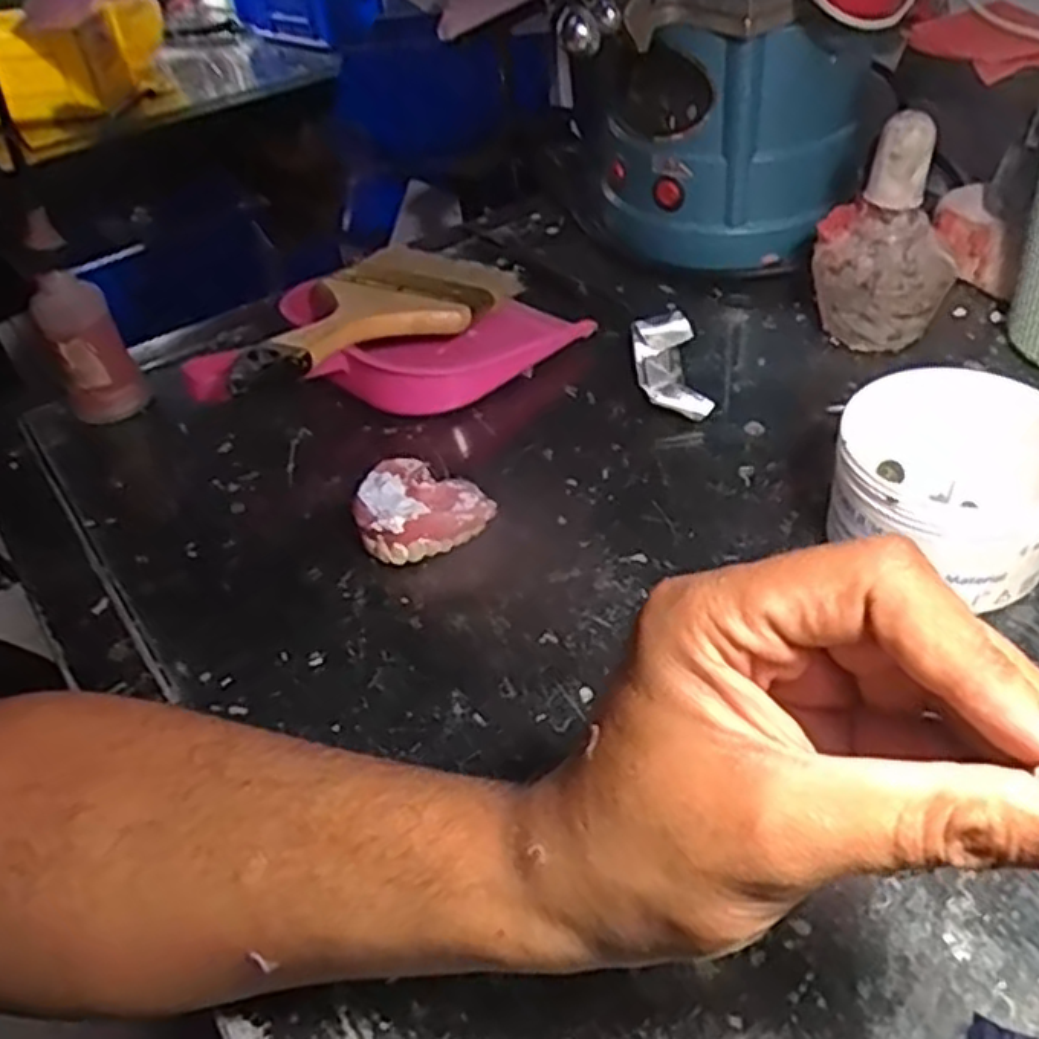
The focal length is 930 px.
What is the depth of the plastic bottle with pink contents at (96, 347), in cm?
51.1
